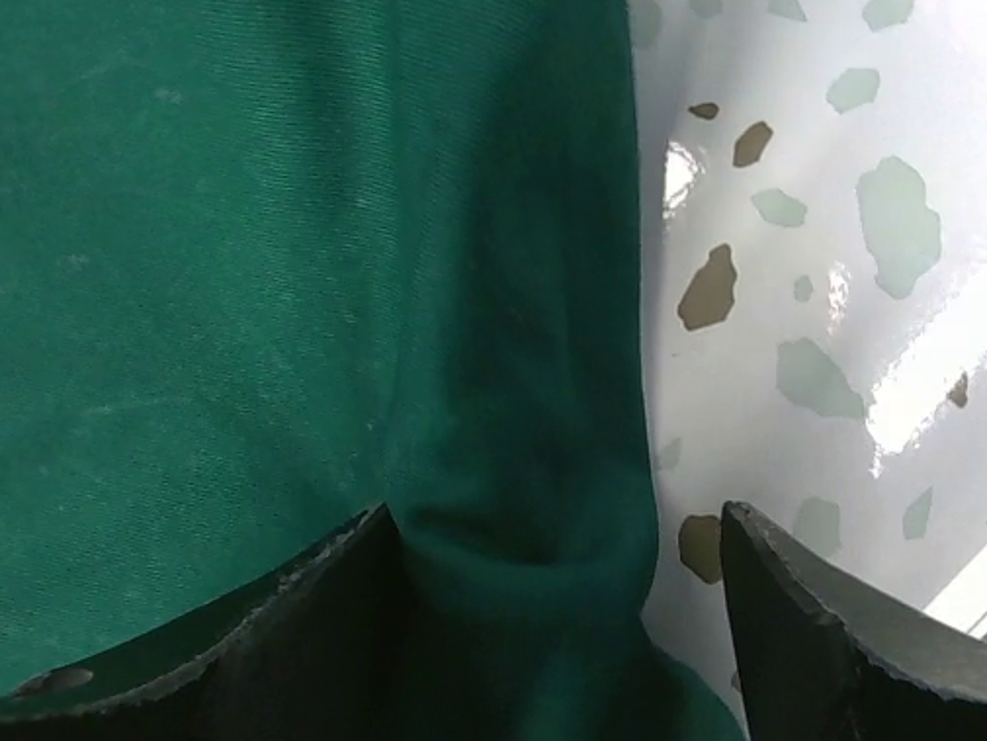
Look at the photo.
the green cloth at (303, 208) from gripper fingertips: 87 millimeters
